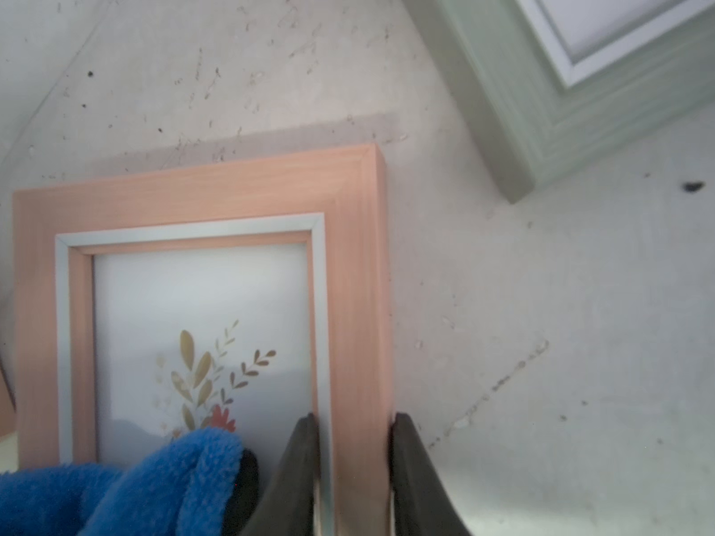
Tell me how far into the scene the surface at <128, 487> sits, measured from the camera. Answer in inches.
3.7 in

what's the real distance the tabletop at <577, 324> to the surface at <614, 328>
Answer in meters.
0.009 m

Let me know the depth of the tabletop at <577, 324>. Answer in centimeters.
9.0 cm

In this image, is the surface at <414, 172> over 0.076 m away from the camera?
yes

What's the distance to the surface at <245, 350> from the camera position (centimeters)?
11.5 cm

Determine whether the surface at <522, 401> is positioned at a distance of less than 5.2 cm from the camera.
no

